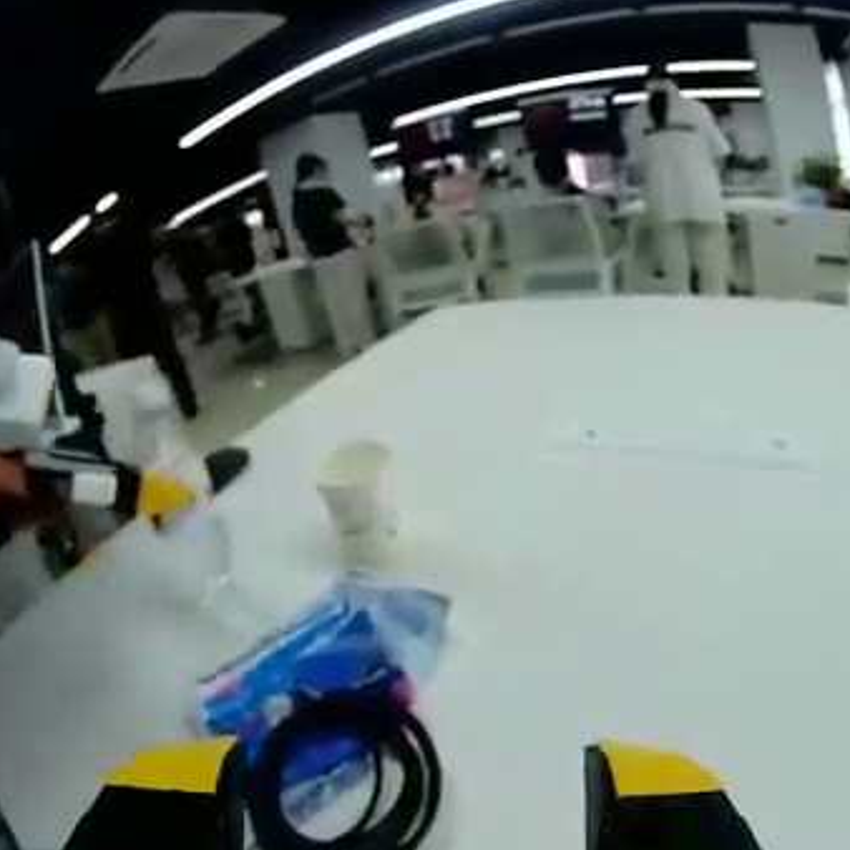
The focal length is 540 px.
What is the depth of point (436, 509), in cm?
47.7
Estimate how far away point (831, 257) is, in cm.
202.5
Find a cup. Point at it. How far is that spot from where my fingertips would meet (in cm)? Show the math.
Where the fingertips would meet: at (447, 715), depth: about 12.8 cm
Cup: at (353, 484), depth: about 38.9 cm
Forward = object depth - fingertip depth = 38.9 - 12.8 = 26.1 cm
Right of the fingertips: about -4.8 cm
Down from the fingertips: about -6.5 cm
Total distance = sqrt(forward^2 + right^2 + down^2) = sqrt(26.1^2 + (-4.8)^2 + (-6.5)^2) = 27.3 cm
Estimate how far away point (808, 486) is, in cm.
35.5
